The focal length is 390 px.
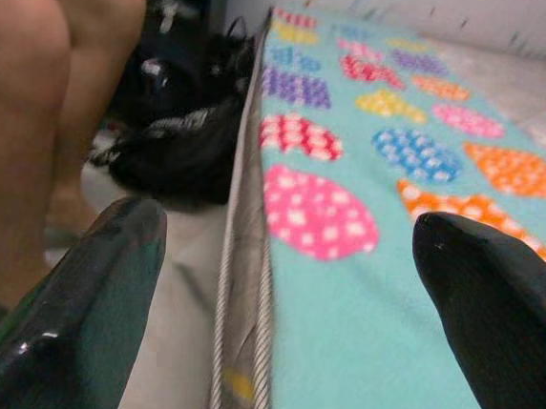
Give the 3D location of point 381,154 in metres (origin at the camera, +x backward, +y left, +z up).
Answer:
(-0.525, -0.145, 0.066)

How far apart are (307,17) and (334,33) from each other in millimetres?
147

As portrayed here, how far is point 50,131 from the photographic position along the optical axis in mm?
449

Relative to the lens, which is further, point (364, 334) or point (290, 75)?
point (290, 75)

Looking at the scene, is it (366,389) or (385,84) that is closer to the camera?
(366,389)

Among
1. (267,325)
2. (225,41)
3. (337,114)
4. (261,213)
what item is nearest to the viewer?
(267,325)

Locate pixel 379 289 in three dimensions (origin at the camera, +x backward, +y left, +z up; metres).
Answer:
(-0.317, -0.085, -0.068)

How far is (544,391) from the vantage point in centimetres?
6.1

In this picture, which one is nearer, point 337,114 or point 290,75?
point 337,114

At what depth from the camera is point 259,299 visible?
0.977ft

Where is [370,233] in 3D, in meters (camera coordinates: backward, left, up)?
(-0.377, -0.094, -0.028)

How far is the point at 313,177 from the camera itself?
0.439 metres

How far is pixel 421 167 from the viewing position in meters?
0.520

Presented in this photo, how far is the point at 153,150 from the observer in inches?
36.94

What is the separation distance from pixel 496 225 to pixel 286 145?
0.253 m

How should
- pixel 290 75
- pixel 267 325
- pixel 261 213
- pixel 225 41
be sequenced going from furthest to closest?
pixel 225 41
pixel 290 75
pixel 261 213
pixel 267 325

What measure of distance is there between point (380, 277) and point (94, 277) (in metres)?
0.294

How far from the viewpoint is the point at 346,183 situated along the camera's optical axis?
44.4cm

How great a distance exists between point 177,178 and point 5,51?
0.545m

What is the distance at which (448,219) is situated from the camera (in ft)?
0.295

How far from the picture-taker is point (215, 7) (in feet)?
3.360

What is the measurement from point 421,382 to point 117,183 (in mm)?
928

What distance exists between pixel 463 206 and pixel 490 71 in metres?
0.806
